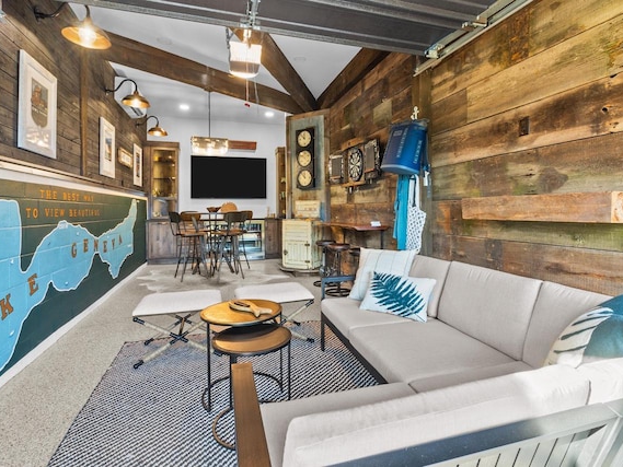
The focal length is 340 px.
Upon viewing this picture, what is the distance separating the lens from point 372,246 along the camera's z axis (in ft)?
14.2

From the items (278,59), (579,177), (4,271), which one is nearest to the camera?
(579,177)

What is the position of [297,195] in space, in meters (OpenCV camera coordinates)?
(-0.25, -0.69, 6.06)

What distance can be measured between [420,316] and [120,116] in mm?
5873

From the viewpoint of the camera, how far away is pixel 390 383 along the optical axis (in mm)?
1502

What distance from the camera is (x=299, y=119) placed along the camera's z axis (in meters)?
5.88

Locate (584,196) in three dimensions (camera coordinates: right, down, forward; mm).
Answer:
(1400, -191, 1676)

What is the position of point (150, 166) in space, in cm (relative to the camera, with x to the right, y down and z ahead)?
(-353, -147, 751)

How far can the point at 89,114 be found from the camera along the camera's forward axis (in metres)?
4.17

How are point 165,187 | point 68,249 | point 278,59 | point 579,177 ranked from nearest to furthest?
point 579,177 → point 68,249 → point 278,59 → point 165,187

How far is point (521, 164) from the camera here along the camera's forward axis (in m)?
2.17

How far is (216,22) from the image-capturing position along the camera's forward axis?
2441 millimetres

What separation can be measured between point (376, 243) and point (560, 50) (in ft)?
8.93

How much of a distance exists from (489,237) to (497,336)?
3.18 feet

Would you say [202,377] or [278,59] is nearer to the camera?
[202,377]

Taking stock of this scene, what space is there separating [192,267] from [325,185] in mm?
2902

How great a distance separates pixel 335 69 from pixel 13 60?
3827mm

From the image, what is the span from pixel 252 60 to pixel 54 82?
1.89 metres

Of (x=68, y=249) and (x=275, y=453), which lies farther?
(x=68, y=249)

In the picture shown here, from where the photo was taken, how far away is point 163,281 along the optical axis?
17.6 ft

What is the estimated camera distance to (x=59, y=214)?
9.99 ft

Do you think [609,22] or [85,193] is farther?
[85,193]

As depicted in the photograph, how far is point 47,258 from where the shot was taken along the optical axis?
2819mm
